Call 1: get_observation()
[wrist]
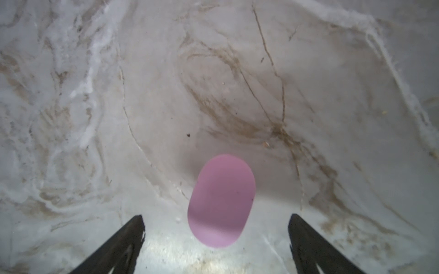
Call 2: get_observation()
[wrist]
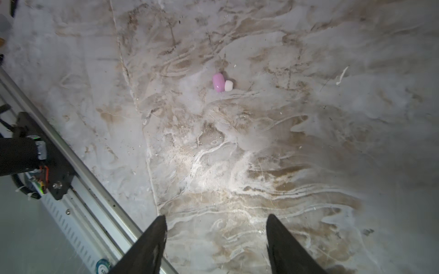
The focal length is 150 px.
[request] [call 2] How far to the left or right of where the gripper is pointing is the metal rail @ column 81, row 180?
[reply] left 24.9 cm
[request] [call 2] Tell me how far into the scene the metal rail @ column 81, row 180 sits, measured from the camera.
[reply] 28.5 cm
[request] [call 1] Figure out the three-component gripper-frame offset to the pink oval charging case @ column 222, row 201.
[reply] right 0.5 cm / up 0.4 cm / forward 1.1 cm
